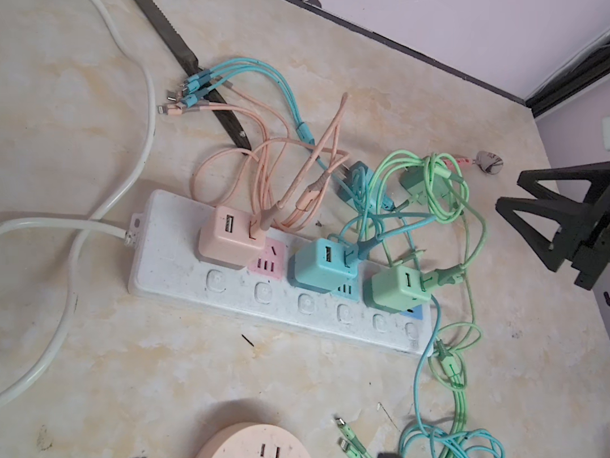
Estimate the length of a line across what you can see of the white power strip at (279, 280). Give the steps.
Actual size ≈ 7.9 cm
Edge pixels: (270, 323), (290, 234)
Apparent size = √((290 − 270)² + (323 − 234)²) = 91 px
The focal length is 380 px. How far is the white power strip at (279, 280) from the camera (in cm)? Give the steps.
Depth = focal length × actual size / apparent size = 380 × 7.9 / 91 = 33.0 cm
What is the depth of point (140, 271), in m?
0.272
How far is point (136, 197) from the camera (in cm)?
31.9
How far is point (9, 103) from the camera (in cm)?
29.2
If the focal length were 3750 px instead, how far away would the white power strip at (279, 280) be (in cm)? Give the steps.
Depth = focal length × actual size / apparent size = 3750 × 7.9 / 91 = 325.5 cm
